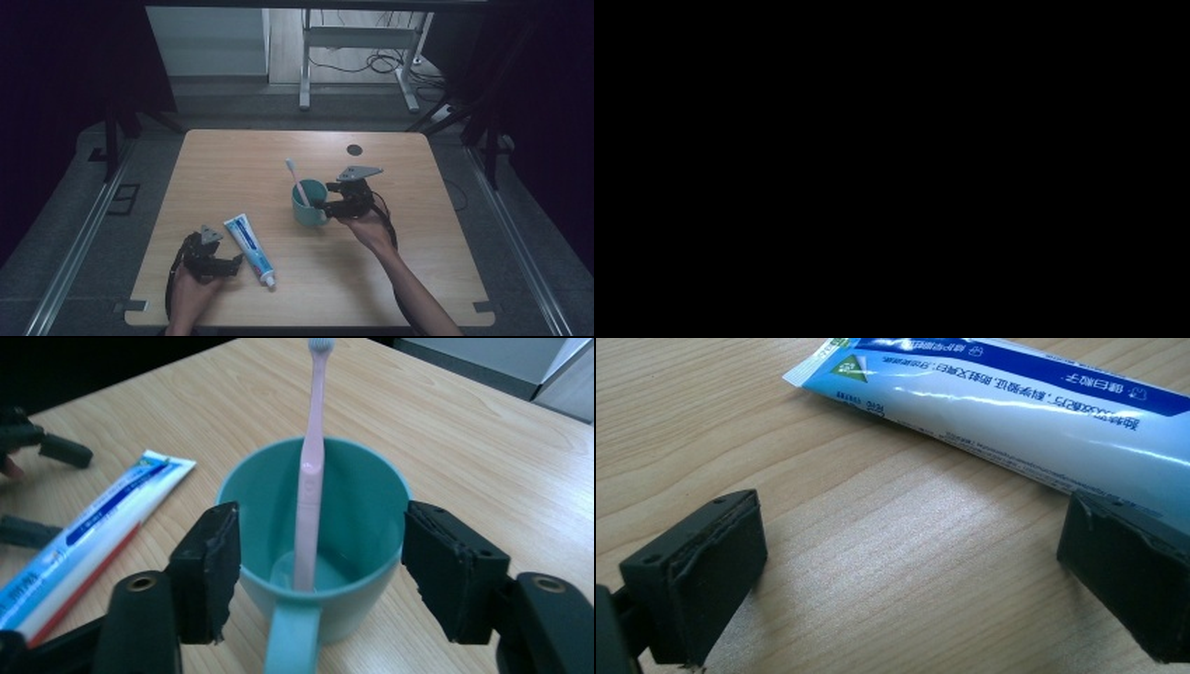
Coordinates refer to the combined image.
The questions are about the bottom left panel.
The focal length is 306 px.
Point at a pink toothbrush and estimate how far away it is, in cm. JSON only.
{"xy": [313, 470], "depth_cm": 15.5}
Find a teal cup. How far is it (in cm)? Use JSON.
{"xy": [364, 506], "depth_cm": 17.5}
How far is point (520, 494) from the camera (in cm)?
25.3
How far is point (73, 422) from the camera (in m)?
0.362
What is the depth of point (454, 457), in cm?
28.5
